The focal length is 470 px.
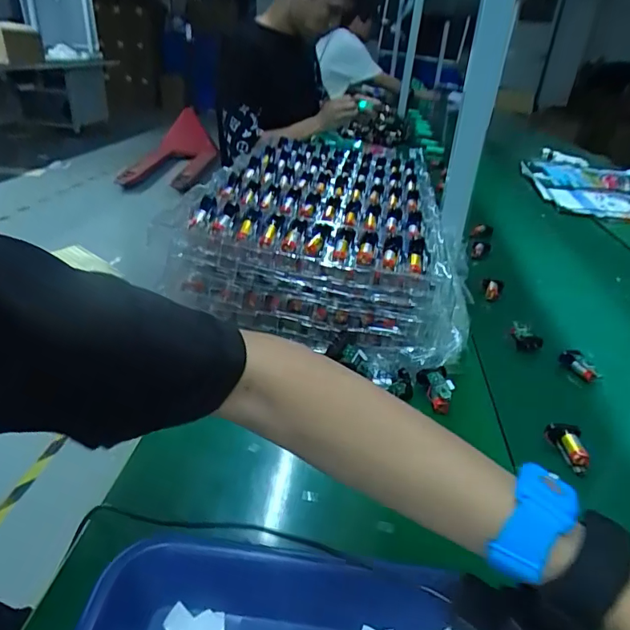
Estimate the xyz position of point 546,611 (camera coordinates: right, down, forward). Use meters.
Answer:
(0.113, 0.145, 0.230)

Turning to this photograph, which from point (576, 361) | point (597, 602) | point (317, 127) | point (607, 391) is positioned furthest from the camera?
point (317, 127)

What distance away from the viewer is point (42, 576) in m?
0.549

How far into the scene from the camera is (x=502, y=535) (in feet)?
0.754

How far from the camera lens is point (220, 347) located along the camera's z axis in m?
0.271

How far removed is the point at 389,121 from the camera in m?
1.868

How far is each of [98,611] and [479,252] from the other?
824 mm

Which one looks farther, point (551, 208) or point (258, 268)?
point (551, 208)

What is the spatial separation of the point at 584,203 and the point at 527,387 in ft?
2.953

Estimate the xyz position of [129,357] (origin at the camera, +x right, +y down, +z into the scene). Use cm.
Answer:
(-9.6, 2.2, 24.2)

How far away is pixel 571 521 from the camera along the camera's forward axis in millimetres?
222

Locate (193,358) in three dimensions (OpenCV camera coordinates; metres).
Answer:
(-0.067, 0.024, 0.260)

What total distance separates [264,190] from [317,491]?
1.366 ft

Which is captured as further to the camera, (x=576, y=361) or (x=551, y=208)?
(x=551, y=208)

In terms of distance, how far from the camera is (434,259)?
53.1cm

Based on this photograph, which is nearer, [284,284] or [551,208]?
[284,284]

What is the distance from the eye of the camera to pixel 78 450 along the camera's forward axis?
59.9cm

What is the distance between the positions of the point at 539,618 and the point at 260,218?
17.63 inches

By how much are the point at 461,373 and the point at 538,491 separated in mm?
326

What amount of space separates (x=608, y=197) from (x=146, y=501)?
57.22 inches

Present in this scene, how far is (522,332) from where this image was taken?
64.8 cm

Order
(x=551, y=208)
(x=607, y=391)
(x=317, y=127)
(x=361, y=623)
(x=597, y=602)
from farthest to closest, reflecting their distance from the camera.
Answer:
(x=317, y=127), (x=551, y=208), (x=607, y=391), (x=361, y=623), (x=597, y=602)

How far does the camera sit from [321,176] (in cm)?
74.2
